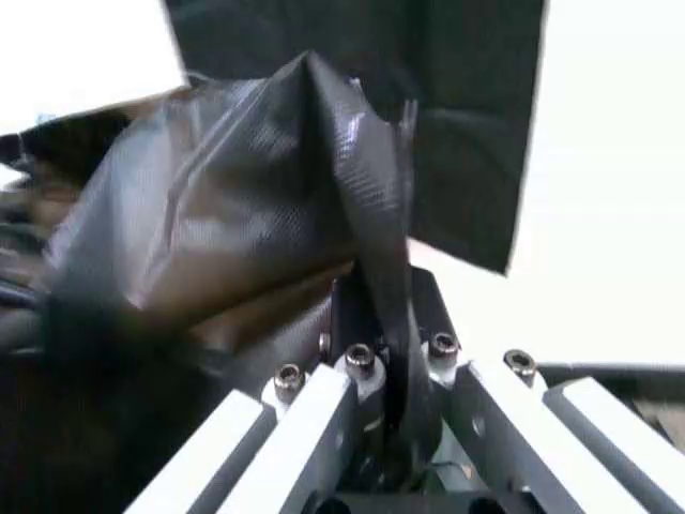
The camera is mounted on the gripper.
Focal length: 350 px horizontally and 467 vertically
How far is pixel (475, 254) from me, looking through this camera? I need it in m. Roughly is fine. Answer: 0.35
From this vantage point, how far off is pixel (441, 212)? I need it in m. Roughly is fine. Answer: 0.34
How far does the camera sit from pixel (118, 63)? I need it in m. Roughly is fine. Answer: 0.37
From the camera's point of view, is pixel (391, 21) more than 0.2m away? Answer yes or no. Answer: Yes.
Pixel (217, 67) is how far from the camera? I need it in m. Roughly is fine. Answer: 0.30
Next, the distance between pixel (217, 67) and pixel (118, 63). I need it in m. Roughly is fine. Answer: 0.15
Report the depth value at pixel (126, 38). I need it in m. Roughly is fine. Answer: 0.36
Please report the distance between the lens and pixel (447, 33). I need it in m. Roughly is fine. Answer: 0.27
